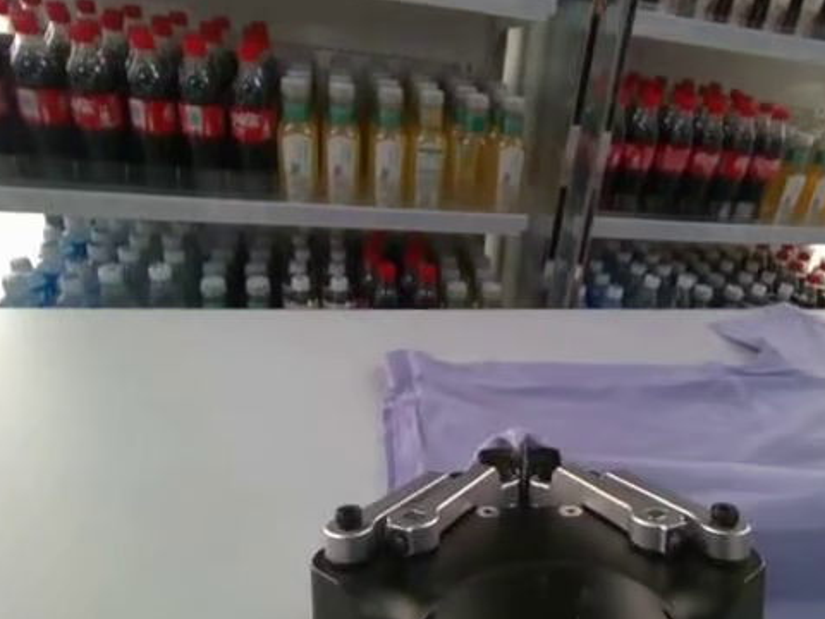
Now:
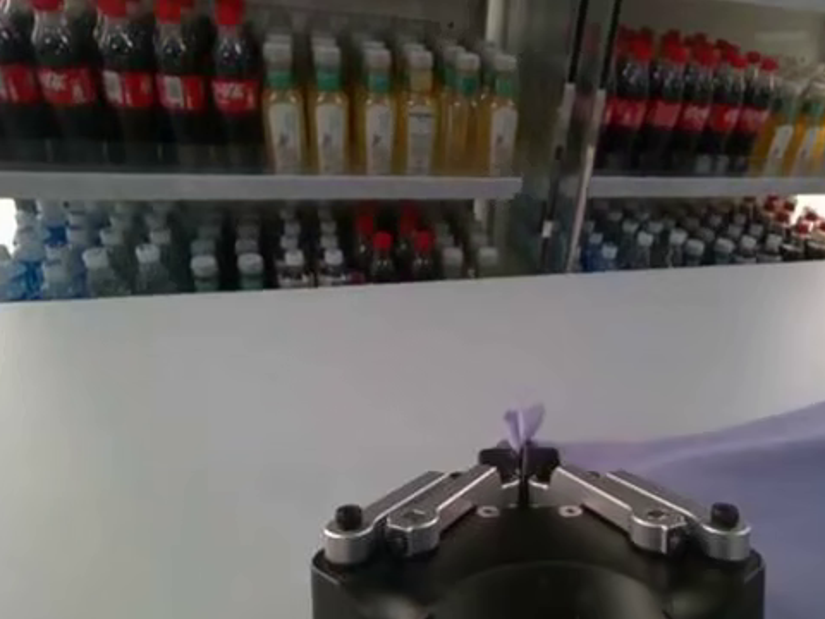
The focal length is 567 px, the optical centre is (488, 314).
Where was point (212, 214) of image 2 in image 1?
[227, 236]
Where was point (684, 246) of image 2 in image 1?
[693, 291]
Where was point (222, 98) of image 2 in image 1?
[240, 127]
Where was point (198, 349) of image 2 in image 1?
[166, 362]
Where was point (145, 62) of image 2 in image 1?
[169, 92]
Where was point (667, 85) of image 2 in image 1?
[676, 130]
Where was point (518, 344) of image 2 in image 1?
[483, 375]
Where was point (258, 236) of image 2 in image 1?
[268, 260]
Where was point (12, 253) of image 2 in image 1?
[35, 266]
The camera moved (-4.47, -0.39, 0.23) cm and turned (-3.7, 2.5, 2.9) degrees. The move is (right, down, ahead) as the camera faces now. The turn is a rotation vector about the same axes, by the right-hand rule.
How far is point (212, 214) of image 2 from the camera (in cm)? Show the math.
Match in image 1: (227, 236)
Lens distortion: small
With the camera's turn undone = (227, 236) rotated by (3.7, -2.5, -2.9) degrees = (189, 211)
Parallax in x = 189 − 212 = -23 px
Pixels from centre = 189 − 488 = -299 px
Depth = (focal length × move right − pixels from centre × move ahead) / parallax = (567 × (-4.47) − (-299) × 0.23) / (-23) = (-2534.49 − (-68.77)) / (-23) = -2465.72 / (-23) = 107.2 cm
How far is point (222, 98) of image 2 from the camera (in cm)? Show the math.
Match in image 1: (240, 127)
Lens distortion: small
With the camera's turn undone = (240, 127) rotated by (3.7, -2.5, -2.9) degrees = (193, 95)
Parallax in x = 193 − 222 = -29 px
Pixels from centre = 193 − 488 = -295 px
Depth = (focal length × move right − pixels from centre × move ahead) / parallax = (567 × (-4.47) − (-295) × 0.23) / (-29) = (-2534.49 − (-67.85)) / (-29) = -2466.64 / (-29) = 85.1 cm
